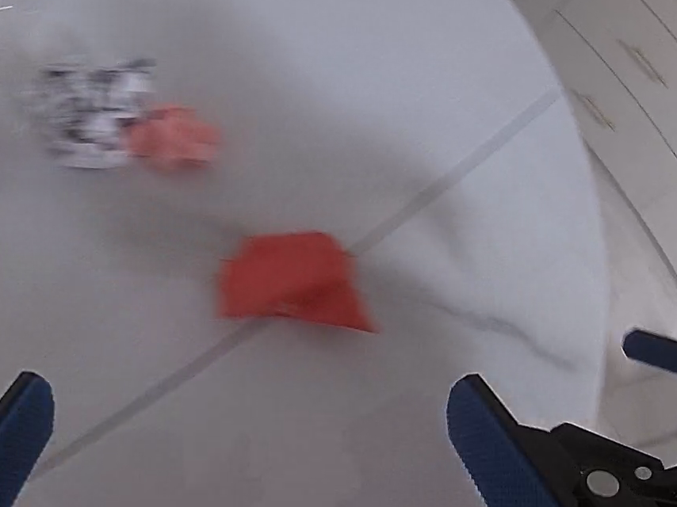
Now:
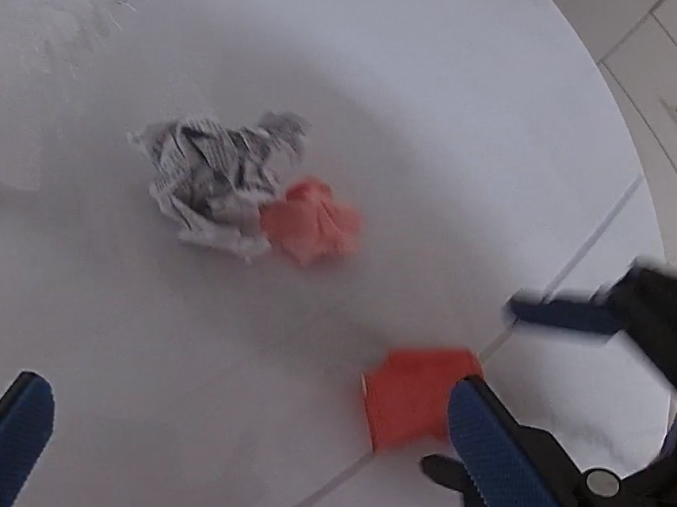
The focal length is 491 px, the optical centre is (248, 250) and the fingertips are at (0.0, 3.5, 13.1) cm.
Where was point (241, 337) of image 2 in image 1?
[109, 233]
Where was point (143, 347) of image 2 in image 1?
[30, 248]
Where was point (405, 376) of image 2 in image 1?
[261, 258]
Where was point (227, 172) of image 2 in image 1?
[87, 101]
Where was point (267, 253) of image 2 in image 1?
[132, 166]
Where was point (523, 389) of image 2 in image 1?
[408, 279]
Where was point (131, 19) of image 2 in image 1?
[35, 1]
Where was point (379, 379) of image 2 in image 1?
[234, 262]
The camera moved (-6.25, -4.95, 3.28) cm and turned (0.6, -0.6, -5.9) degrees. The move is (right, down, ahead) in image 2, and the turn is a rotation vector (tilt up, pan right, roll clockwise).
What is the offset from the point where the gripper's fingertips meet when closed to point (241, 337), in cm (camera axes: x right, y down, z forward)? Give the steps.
In image 1: (109, 233)
Lens distortion: small
With the camera's turn undone = (109, 233) rotated by (-0.6, 0.6, 5.9) degrees = (117, 224)
Parallax in x = 117 - 241 = -124 px
Pixels from centre = 117 - 248 = -131 px
Depth = (focal length * move right - pixels from centre * move ahead) / parallax = (491 * (-6.25) - (-131) * 3.28) / (-124) = (-3068.75 - (-429.68)) / (-124) = -2639.07 / (-124) = 21.3 cm
Right of the camera = (x - centre x) * depth / focal length = (241 - 248) * 21.3 / 491 = -0.3 cm
Down from the camera = (y - centre y) * depth / focal length = (337 - 250) * 21.3 / 491 = 3.8 cm
Offset = (right, down, depth) - fingertips = (-0.3, 3.8, 21.3) - (0.0, 3.5, 13.1) = (-0.3, 0.3, 8.2) cm
If I closed now, would that point be between the fingertips? no
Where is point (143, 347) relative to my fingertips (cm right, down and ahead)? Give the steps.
In image 1: (30, 248)
Lens distortion: noticeable, but triangulation still works here
With the camera's turn undone = (30, 248) rotated by (-0.6, 0.6, 5.9) degrees = (37, 231)
Parallax in y = 231 - 347 = -116 px
Pixels from centre = 231 - 250 = -19 px
Depth = (focal length * move down - pixels from centre * move ahead) / parallax = (491 * (-4.95) - (-19) * 3.28) / (-116) = (-2430.45 - (-62.32)) / (-116) = -2368.13 / (-116) = 20.4 cm
Right of the camera: about -4.5 cm
Down from the camera: about 4.2 cm
Offset = (right, down, depth) - fingertips = (-4.5, 4.2, 20.4) - (0.0, 3.5, 13.1) = (-4.5, 0.7, 7.3) cm
If I closed now, would that point be between the fingertips? no
